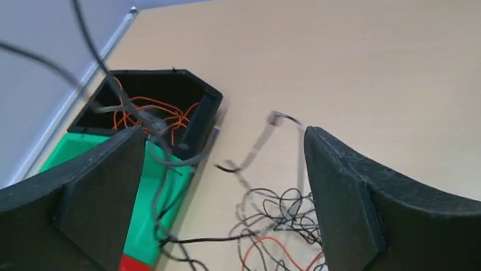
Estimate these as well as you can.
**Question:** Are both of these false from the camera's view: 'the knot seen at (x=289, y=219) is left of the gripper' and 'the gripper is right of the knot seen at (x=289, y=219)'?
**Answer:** yes

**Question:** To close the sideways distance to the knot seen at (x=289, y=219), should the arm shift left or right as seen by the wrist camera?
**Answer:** right

